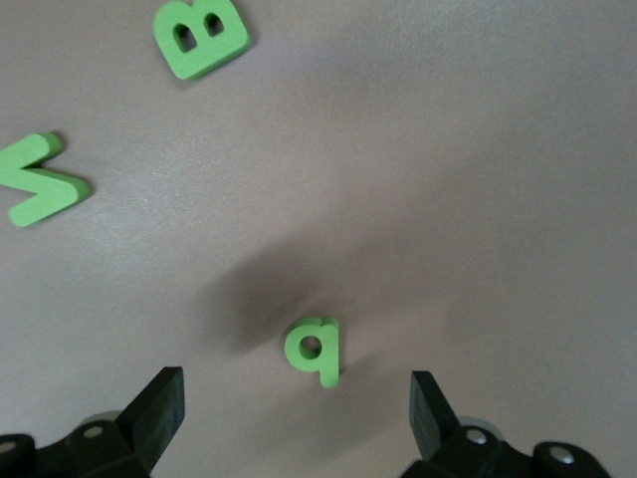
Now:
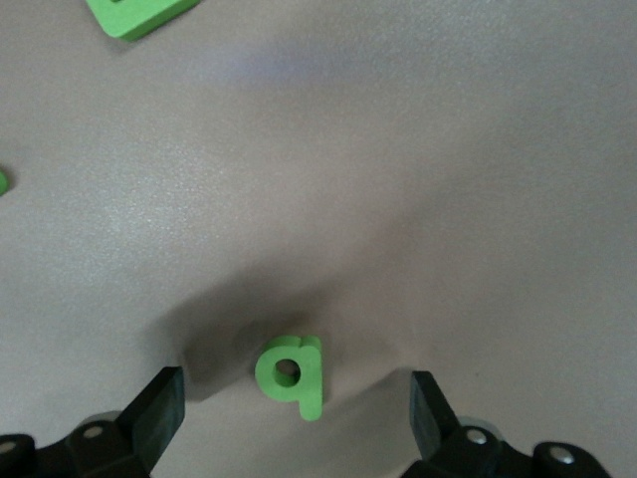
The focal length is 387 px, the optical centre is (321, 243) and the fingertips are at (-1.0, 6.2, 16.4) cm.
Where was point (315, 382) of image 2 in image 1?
[334, 356]
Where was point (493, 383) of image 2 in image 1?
[483, 361]
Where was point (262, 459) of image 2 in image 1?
[287, 420]
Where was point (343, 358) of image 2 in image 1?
[358, 333]
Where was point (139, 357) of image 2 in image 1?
[183, 329]
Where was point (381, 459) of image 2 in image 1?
[388, 425]
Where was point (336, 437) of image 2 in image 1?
[350, 404]
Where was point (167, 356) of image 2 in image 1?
[207, 327]
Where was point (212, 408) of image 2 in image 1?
[246, 375]
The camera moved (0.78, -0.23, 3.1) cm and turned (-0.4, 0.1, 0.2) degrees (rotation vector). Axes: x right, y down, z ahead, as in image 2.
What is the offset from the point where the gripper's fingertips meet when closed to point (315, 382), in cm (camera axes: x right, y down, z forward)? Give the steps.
Match in image 1: (334, 356)
Lens distortion: small
With the camera's turn undone = (334, 356) rotated by (0.4, -0.1, -0.2) degrees = (334, 353)
Disparity in y = 353 - 382 = -29 px
Pixels from centre = 353 - 243 = 110 px
Depth = (focal length × move down - pixels from centre × move ahead) / disparity = (387 × (-0.23) - 110 × 3.1) / (-29) = (-89.01 - 341) / (-29) = -430.01 / (-29) = 14.8 cm
Right of the camera = (x - centre x) × depth / focal length = (315 - 321) × 14.8 / 387 = -0.2 cm
Down from the camera = (y - centre y) × depth / focal length = (382 - 243) × 14.8 / 387 = 5.3 cm
Offset = (right, down, depth) - fingertips = (-0.2, 5.3, 14.8) - (-1.0, 6.2, 16.4) = (0.8, -0.9, -1.6) cm
Between the fingers? maybe
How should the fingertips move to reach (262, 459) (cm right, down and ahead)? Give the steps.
Match in image 1: (287, 420)
Lens distortion: small
With the camera's turn undone = (287, 420) rotated by (0.4, -0.1, -0.2) degrees = (287, 417)
Disparity in y = 417 - 459 = -42 px
Pixels from centre = 417 - 243 = 174 px
Depth = (focal length × move down - pixels from centre × move ahead) / disparity = (387 × (-0.23) - 174 × 3.1) / (-42) = (-89.01 - 539.4) / (-42) = -628.41 / (-42) = 15.0 cm
Right of the camera = (x - centre x) × depth / focal length = (262 - 321) × 15.0 / 387 = -2.3 cm
Down from the camera = (y - centre y) × depth / focal length = (459 - 243) × 15.0 / 387 = 8.4 cm
Offset = (right, down, depth) - fingertips = (-2.3, 8.4, 15.0) - (-1.0, 6.2, 16.4) = (-1.3, 2.2, -1.4) cm
Between the fingers? no
